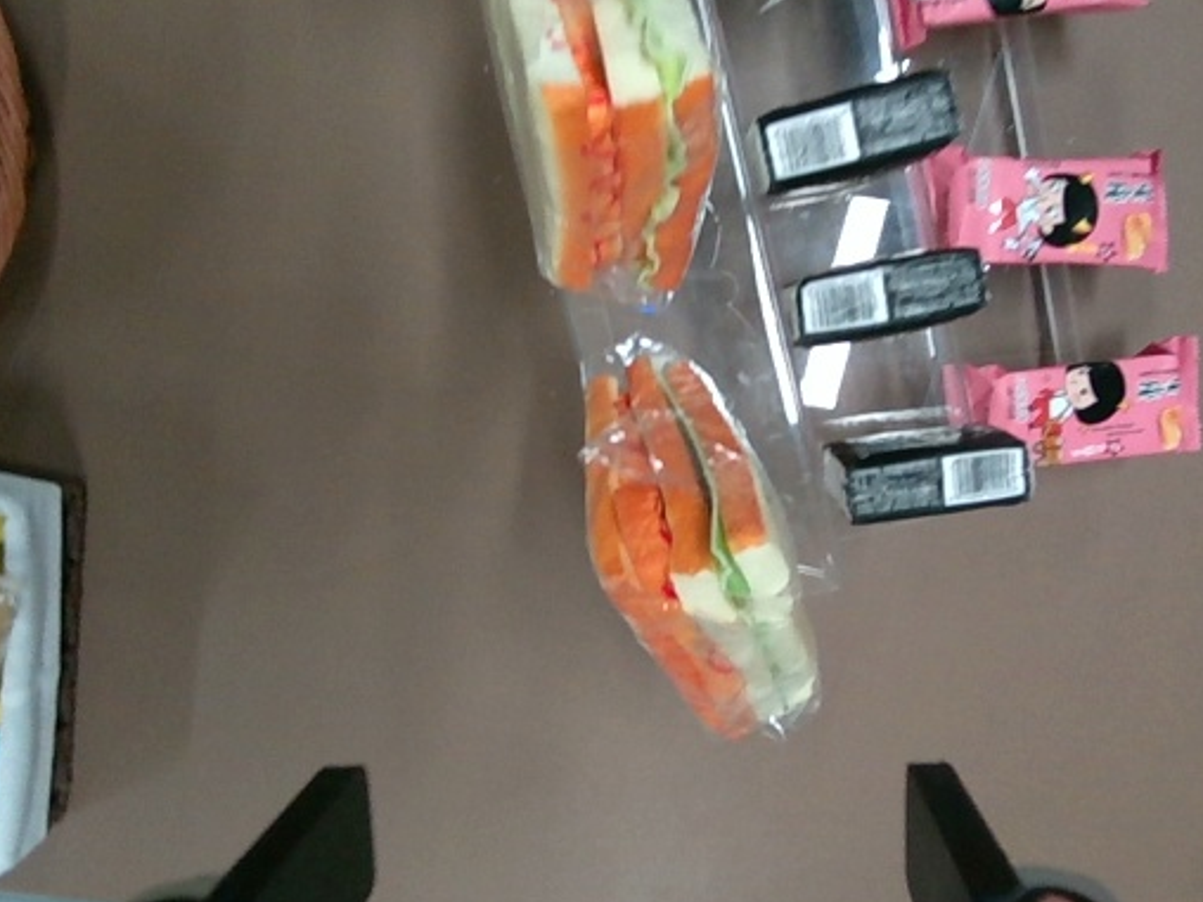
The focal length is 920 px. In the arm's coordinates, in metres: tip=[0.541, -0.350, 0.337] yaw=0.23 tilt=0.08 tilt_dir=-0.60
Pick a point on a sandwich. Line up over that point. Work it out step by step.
Sandwich: at (695, 550)
Where the gripper would land: (651, 584)
Gap right in the image ≈ 0.013 m
Gap up in the image ≈ 0.010 m
Image right, in the arm's axes = (cos(yaw), sin(yaw)) = (cos(0.23), sin(0.23)) = (0.974, 0.228)
Image up, in the arm's axes = (-sin(yaw), cos(yaw)) = (-0.228, 0.974)
Move = gap right · image right + gap up · image up = 0.013 · (0.974, 0.228) + 0.010 · (-0.228, 0.974) = (0.010, 0.013) m
New position = tip + move = (0.541, -0.350) + (0.010, 0.013) = (0.551, -0.337) m
Length of the move = √(0.010² + 0.013²) = 0.016 m
Already lined up (within 0.02 m)? 0.016 < 0.02, so yes
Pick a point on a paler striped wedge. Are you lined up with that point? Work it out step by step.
Paler striped wedge: at (602, 105)
Where the gripper would land: (651, 584)
Gap right in the image ≈ -0.007 m
Gap up in the image ≈ 0.126 m
Image right, in the arm's axes = (cos(yaw), sin(yaw)) = (cos(0.23), sin(0.23)) = (0.974, 0.228)
Image up, in the arm's axes = (-sin(yaw), cos(yaw)) = (-0.228, 0.974)
Move = gap right · image right + gap up · image up = -0.007 · (0.974, 0.228) + 0.126 · (-0.228, 0.974) = (-0.036, 0.121) m
New position = tip + move = (0.541, -0.350) + (-0.036, 0.121) = (0.505, -0.229) m
Length of the move = √((-0.036)² + 0.121²) = 0.126 m
Lined up (within 0.02 m)? 0.126 ≥ 0.02, so no
